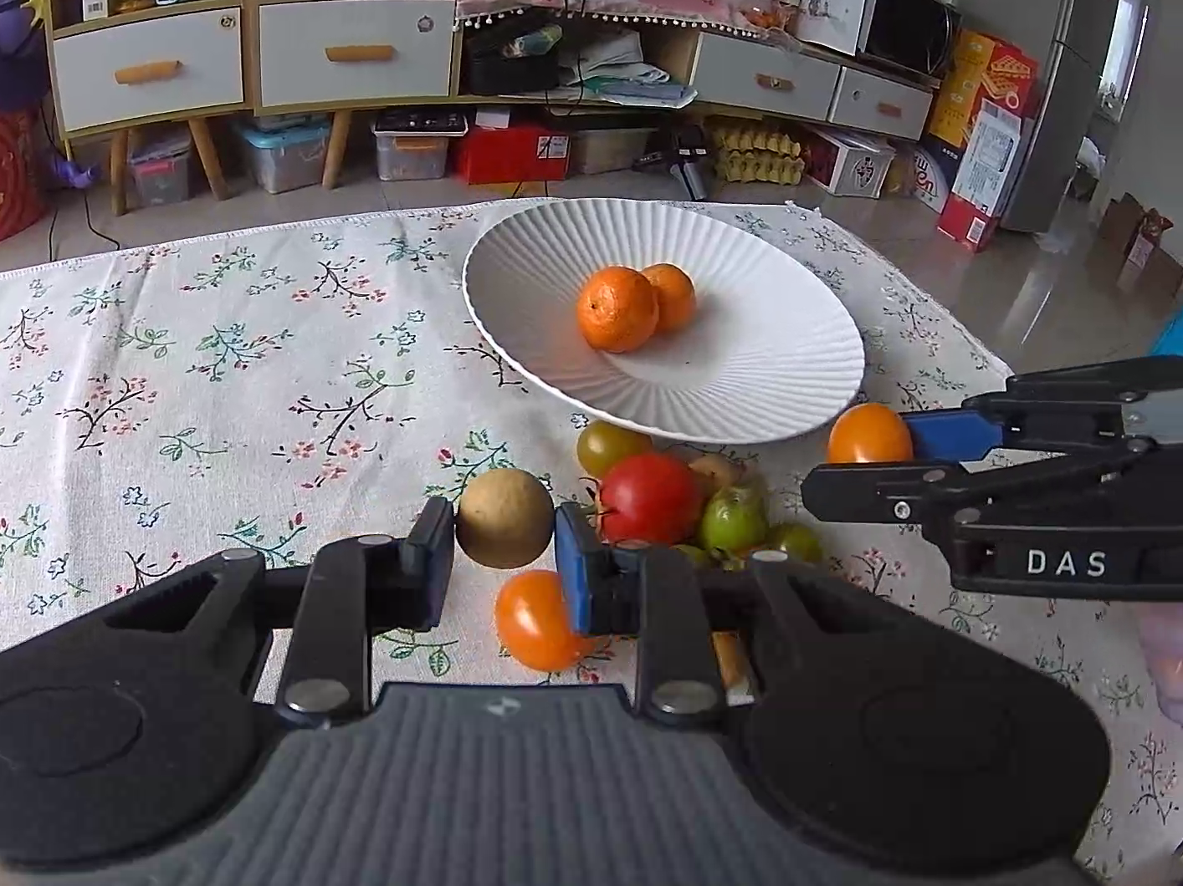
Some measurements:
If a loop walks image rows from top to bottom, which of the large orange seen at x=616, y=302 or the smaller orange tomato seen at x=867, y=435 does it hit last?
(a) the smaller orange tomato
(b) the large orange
a
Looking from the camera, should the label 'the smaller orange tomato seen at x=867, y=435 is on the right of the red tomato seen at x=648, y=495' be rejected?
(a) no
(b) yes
a
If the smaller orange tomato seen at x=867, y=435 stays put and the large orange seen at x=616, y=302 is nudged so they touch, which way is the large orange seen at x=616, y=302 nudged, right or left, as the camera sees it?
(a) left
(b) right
b
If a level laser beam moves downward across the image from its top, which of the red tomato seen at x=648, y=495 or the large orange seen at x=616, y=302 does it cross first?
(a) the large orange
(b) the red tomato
a
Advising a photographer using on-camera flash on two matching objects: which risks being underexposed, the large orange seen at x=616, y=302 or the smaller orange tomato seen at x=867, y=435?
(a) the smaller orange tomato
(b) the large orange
b
